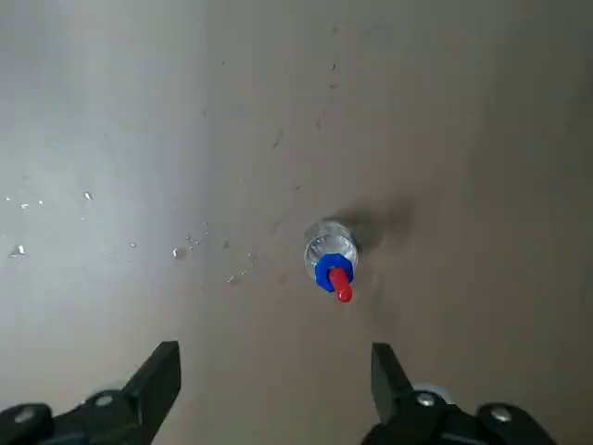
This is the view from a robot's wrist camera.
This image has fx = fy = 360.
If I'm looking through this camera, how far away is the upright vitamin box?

upright vitamin box not found

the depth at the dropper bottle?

32.7 cm

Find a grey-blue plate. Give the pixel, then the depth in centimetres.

not found

